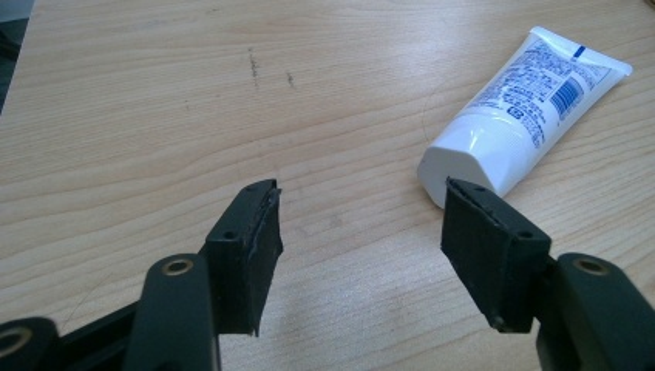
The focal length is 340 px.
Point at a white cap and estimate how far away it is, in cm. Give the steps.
Position in the image: (478, 153)
Edge pixels: (435, 202), (512, 124)
Span in the image = √((512 - 435)² + (202 - 124)²) = 110 px
Physical span ≈ 4.5 cm
Depth = focal length × physical span / span in the image = 340 × 4.5 / 110 = 13.9 cm
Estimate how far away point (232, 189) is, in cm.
16.8
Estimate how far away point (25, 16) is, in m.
1.111
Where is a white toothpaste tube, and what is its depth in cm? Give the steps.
Position in the image: (555, 76)
Edge pixels: (485, 86), (548, 150)
Span in the image = √((548 - 485)² + (150 - 86)²) = 90 px
Physical span ≈ 4.1 cm
Depth = focal length × physical span / span in the image = 340 × 4.1 / 90 = 15.5 cm
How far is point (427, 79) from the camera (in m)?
0.208
